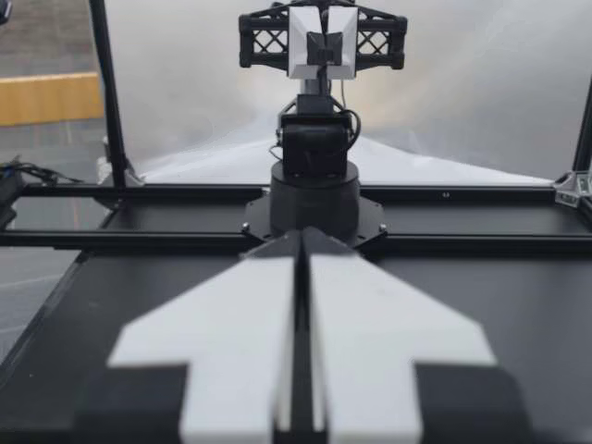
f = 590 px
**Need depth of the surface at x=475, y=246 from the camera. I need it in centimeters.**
Around 74.1cm

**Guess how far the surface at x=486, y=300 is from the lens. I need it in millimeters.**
Around 646mm

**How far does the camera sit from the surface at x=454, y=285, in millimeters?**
Around 672mm

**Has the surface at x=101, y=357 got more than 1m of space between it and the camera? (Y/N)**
N

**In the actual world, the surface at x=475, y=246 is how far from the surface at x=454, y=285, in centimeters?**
Around 9.3cm

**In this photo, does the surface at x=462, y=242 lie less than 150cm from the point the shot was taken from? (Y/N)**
Y

